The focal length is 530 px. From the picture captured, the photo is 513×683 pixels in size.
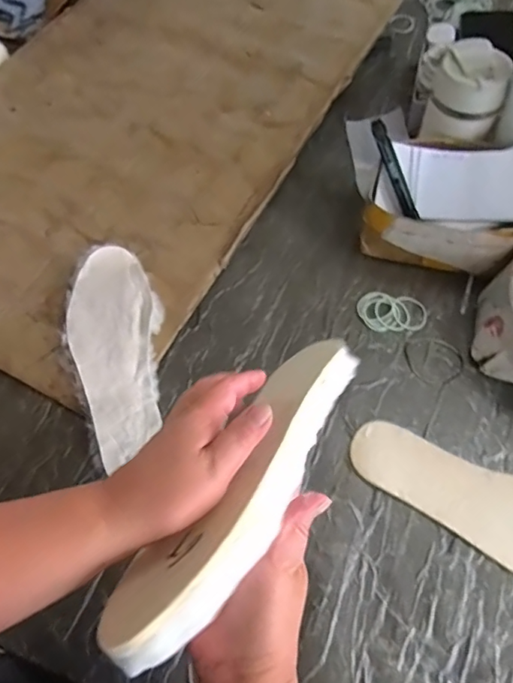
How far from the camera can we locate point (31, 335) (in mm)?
598

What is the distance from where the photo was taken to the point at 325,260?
657 mm

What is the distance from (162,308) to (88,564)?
0.335m

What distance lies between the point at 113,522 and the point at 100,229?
1.497 feet

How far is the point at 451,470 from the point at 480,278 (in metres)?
0.234

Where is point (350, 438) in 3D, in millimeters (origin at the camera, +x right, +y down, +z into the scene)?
(97, 101, 546)

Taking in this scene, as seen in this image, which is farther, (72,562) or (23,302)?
(23,302)

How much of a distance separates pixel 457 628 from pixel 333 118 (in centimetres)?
64.9

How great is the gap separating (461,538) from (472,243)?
0.301 metres

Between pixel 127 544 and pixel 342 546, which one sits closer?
pixel 127 544

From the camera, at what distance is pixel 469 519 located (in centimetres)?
50.2

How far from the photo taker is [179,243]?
2.161 feet

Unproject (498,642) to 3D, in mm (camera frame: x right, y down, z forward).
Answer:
(208, 259, 458)

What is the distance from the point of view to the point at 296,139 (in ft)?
2.337

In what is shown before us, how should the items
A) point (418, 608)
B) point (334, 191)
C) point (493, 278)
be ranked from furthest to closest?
point (334, 191)
point (493, 278)
point (418, 608)

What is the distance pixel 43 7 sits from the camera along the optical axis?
2.894 feet

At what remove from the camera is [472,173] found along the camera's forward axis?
607 mm

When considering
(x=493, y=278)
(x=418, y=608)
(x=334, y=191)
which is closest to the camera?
(x=418, y=608)

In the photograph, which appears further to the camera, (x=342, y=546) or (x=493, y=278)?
(x=493, y=278)

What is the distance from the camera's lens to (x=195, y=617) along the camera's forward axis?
11.29 inches

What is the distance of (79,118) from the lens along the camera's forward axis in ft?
2.430

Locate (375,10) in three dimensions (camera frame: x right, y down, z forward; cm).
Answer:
(18.3, -51.0, 80.7)

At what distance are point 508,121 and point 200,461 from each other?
1.767 feet
